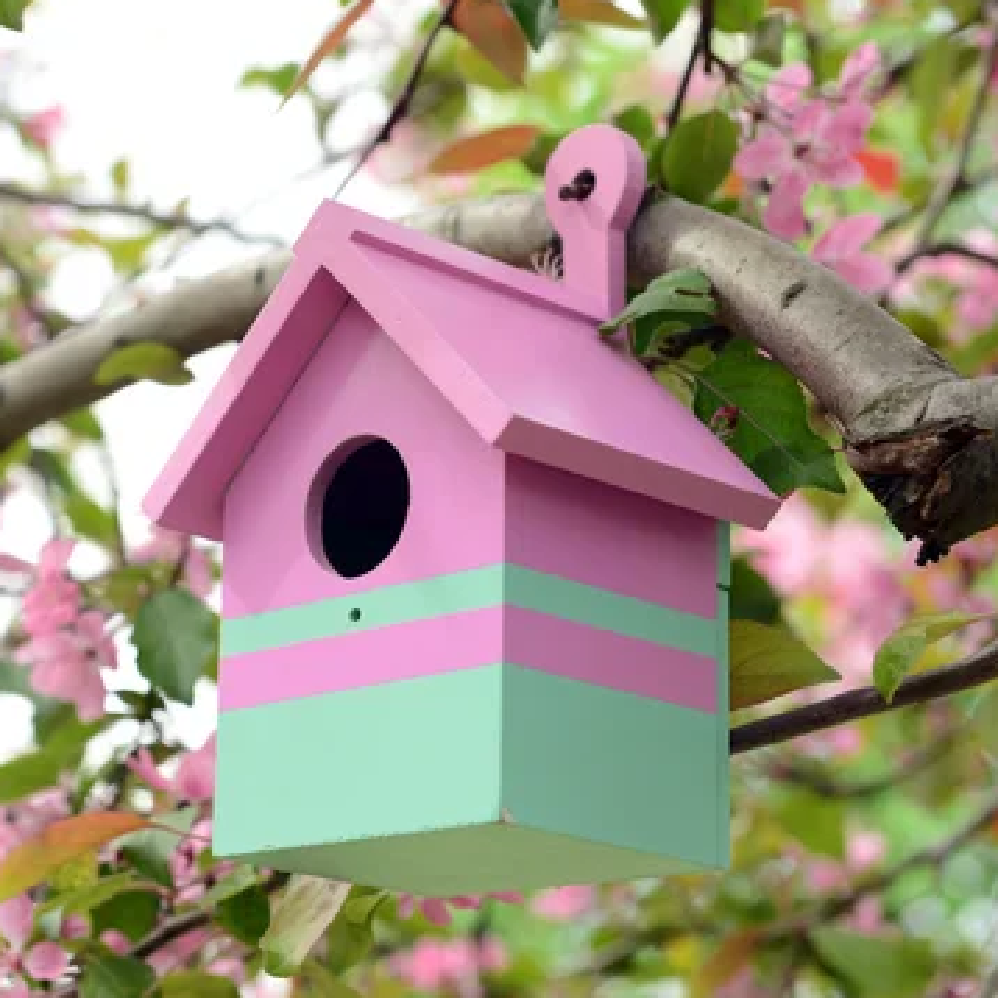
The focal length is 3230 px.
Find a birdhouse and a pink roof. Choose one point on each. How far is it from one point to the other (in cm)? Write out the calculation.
Birdhouse: at (466, 567), depth ≈ 94.2 cm
Pink roof: at (469, 363), depth ≈ 94.7 cm
Difference in the image plane ≈ 6.0 cm
Depth difference = 94.7 - 94.2 = 0.5 cm
Total distance = sqrt(difference in the image plane^2 + depth difference^2) = sqrt(6.0^2 + 0.5^2) = 6.0 cm
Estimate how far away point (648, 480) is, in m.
0.954
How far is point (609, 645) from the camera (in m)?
0.956
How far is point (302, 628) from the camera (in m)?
0.991
